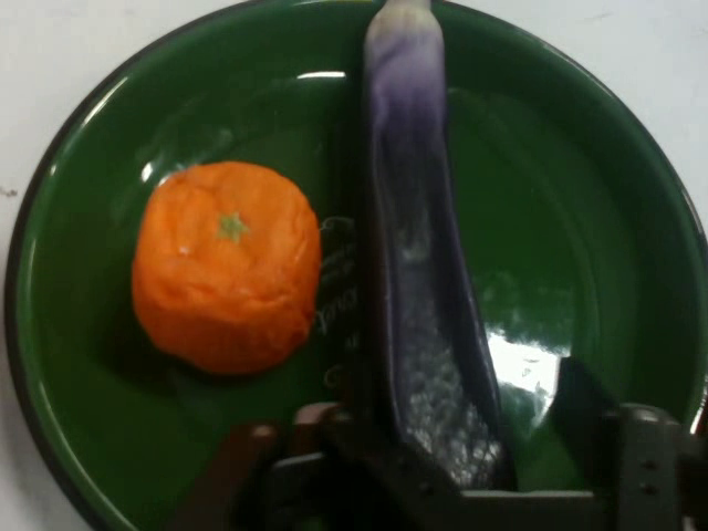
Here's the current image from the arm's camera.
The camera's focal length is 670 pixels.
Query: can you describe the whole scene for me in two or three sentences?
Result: a shiny green plate with a dark rim sits on a whitish surface. on it are a rounded, wrinkled orange item with a small green star-shaped mark on the left and a long purple eggplant near the middle. dark gripper parts show along the bottom of the view.
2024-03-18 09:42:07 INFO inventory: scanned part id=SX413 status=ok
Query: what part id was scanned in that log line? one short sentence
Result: the scanned part id was SX413.
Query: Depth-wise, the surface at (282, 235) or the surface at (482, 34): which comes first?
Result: the surface at (282, 235)
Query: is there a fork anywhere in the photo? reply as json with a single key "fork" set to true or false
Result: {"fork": false}
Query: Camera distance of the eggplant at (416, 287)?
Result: 7.8 in
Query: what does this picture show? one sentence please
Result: a green plate with a dark rim holding a long purple eggplant and a wrinkled orange object that looks like a fruit, with a dark gripper at the bottom edge.
